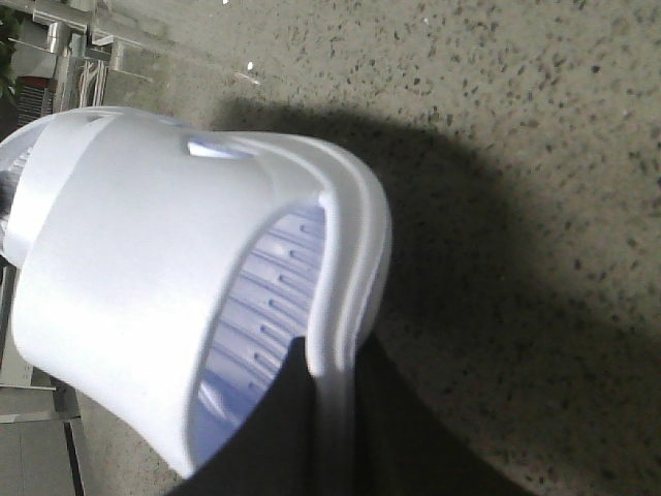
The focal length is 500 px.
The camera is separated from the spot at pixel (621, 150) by twelve centimetres.
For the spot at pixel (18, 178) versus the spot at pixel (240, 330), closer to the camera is the spot at pixel (240, 330).
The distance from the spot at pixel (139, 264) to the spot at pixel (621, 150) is twelve centimetres.
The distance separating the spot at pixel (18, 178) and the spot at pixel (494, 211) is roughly twenty-five centimetres.
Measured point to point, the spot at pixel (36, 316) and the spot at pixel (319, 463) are ten centimetres apart.
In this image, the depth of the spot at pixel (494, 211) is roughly fifteen centimetres.
